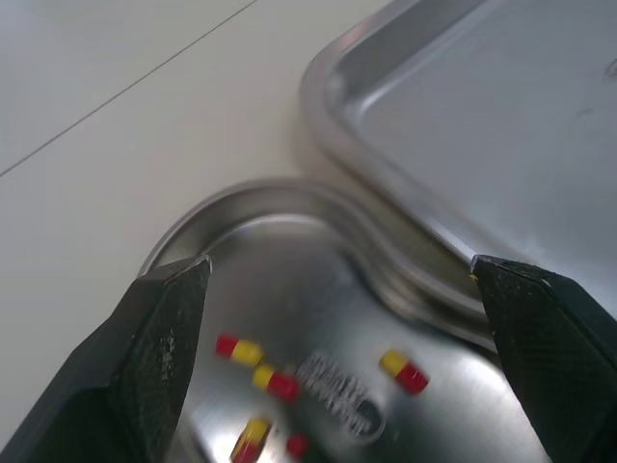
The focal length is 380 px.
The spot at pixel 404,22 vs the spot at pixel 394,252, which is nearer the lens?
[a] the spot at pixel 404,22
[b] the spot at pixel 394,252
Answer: [b]
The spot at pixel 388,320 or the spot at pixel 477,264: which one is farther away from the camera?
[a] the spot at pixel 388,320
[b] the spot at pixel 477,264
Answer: [a]
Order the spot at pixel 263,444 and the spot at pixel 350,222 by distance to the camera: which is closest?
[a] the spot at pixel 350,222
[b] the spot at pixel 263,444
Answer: [b]
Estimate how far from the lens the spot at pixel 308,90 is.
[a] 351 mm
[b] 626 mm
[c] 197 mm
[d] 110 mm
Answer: [c]
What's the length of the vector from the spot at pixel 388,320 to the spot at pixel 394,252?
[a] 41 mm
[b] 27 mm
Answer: [b]
